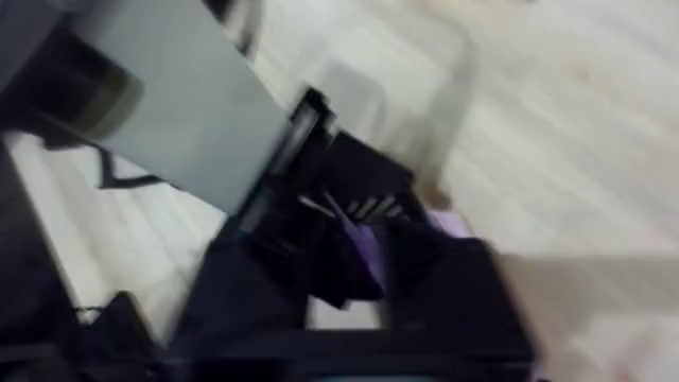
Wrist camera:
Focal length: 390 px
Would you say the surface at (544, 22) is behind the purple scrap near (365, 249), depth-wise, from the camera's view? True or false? True
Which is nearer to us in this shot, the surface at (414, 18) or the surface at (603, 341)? The nearer one is the surface at (603, 341).
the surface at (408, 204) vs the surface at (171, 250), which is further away The more distant is the surface at (171, 250).
